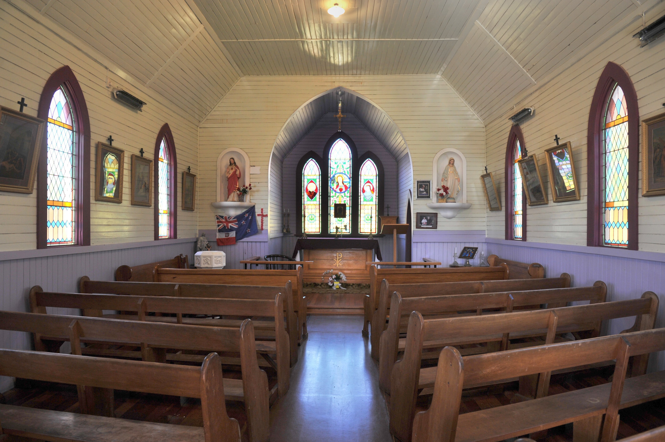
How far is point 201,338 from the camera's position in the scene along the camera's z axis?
2.02m

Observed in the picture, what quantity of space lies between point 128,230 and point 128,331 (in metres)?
3.87

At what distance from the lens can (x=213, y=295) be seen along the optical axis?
139 inches

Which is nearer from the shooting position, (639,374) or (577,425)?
(577,425)

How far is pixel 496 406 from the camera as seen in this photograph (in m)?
2.76

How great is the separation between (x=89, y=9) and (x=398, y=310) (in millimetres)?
4604

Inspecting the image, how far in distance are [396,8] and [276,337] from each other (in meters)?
5.15

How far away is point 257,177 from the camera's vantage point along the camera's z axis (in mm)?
8039

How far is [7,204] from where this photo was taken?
3418 mm

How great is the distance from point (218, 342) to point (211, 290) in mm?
1599

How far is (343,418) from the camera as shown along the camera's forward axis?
9.14 ft

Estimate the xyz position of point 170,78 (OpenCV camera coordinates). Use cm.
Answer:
(-267, -235, 619)

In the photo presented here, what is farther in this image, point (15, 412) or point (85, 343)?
point (85, 343)

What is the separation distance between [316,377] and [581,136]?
13.9 ft

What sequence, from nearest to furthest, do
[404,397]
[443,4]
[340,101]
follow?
[404,397] → [443,4] → [340,101]

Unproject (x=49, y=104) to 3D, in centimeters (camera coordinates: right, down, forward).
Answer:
(-297, -123, 394)

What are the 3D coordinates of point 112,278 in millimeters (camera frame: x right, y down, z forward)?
(-2906, 766, 4953)

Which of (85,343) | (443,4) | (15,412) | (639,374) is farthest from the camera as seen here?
(443,4)

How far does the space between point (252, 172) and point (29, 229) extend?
15.3 feet

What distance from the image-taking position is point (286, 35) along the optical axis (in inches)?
255

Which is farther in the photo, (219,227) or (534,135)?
(219,227)

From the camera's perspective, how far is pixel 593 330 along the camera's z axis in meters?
3.48

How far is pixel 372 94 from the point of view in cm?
805
